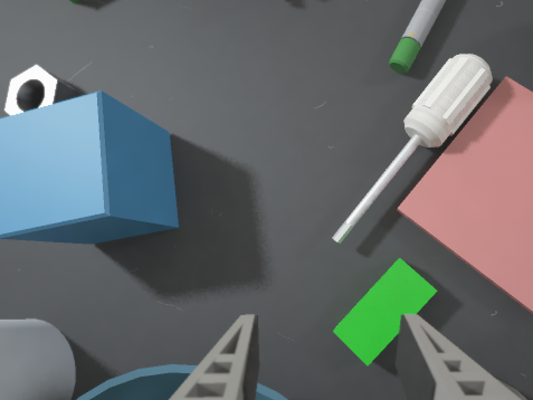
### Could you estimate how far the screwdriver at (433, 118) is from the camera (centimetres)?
15.4 cm

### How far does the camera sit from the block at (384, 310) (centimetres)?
15.6 cm

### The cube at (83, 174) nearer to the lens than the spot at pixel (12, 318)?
yes

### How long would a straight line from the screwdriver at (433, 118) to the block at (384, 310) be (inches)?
3.4 in

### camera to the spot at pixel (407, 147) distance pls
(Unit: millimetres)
163 mm

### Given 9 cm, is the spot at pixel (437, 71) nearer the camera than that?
no

